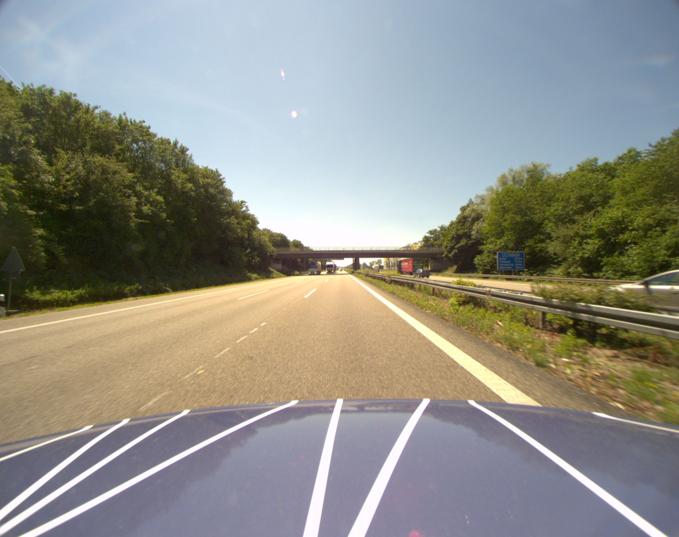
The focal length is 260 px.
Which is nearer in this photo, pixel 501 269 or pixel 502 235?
pixel 501 269

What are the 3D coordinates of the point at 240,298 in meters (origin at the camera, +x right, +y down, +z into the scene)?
(-5.86, 1.82, 15.12)

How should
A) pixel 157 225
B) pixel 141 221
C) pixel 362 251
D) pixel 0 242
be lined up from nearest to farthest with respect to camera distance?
pixel 0 242 → pixel 141 221 → pixel 157 225 → pixel 362 251

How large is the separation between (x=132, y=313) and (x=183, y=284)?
585 inches

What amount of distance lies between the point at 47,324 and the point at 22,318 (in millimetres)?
2647

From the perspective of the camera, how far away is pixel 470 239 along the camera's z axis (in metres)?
61.2

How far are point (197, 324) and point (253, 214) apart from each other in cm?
5159

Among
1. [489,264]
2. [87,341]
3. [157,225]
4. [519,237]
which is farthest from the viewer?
[489,264]

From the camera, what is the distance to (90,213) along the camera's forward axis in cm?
1784

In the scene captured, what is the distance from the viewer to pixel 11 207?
12538mm

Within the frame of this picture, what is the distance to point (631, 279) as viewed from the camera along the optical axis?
22.3m

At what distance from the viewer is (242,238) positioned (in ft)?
164

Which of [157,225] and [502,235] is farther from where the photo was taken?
[502,235]

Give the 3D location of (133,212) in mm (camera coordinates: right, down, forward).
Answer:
(-17491, -4716, 21823)

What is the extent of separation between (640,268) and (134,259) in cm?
4199

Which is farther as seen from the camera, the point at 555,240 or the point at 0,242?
the point at 555,240

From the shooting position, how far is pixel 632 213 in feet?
80.3

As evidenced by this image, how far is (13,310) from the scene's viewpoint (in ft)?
39.0

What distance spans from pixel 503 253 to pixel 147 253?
144 feet

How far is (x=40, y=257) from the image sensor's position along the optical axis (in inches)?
540

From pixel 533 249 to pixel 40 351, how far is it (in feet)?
165

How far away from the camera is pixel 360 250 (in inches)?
2820

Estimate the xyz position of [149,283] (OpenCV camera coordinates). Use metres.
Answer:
(-14.78, 1.18, 19.93)
